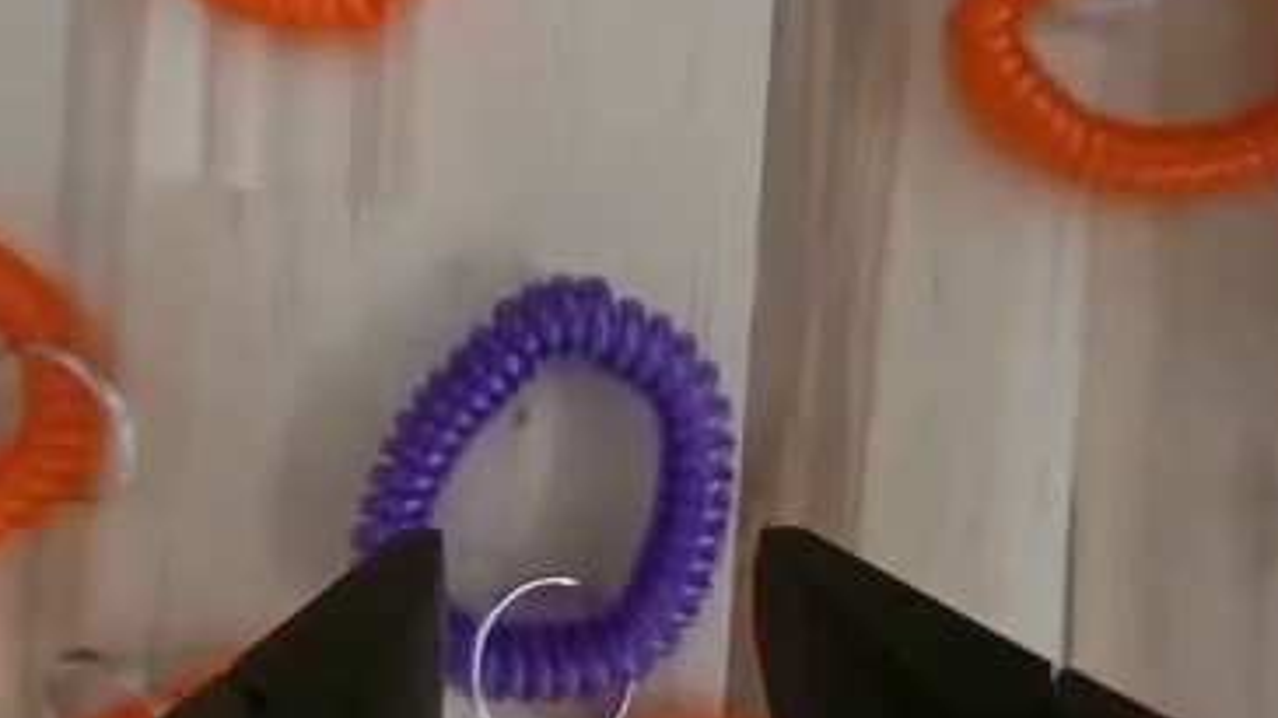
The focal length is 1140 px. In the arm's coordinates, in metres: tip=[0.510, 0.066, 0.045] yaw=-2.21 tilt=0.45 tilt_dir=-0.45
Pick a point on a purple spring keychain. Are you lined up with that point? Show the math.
Purple spring keychain: at (586, 656)
Where the gripper would land: (619, 540)
Offset right in the image ≈ -0.004 m
Offset up in the image ≈ -0.016 m
Image right, in the arm's axes = (cos(yaw), sin(yaw)) = (cos(-2.21), sin(-2.21)) = (-0.597, -0.803)
Image up, in the arm's axes = (-sin(yaw), cos(yaw)) = (0.803, -0.597)
Move = offset right * image right + offset up * image up = -0.004 * (-0.597, -0.803) + (-0.016) * (0.803, -0.597) = (-0.010, 0.013) m
Goal = tip + move = (0.510, 0.066) + (-0.010, 0.013) = (0.500, 0.079) m
Length of the move = sqrt((-0.010)^2 + 0.013^2) = 0.016 m
Lined up (within 0.02 m)? 0.016 < 0.02, so yes
